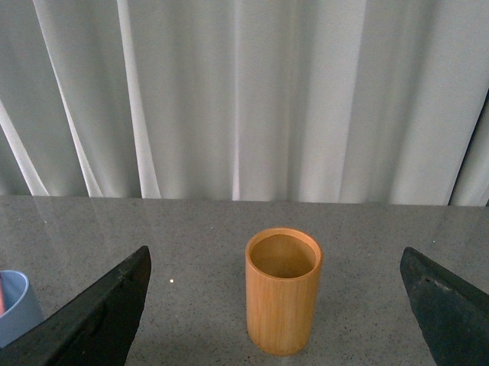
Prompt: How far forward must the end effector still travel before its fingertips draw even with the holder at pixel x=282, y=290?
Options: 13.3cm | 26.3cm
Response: 13.3cm

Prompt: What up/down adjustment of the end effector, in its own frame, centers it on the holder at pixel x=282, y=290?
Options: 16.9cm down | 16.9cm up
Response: 16.9cm down

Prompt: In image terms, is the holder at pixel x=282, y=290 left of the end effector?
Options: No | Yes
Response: No

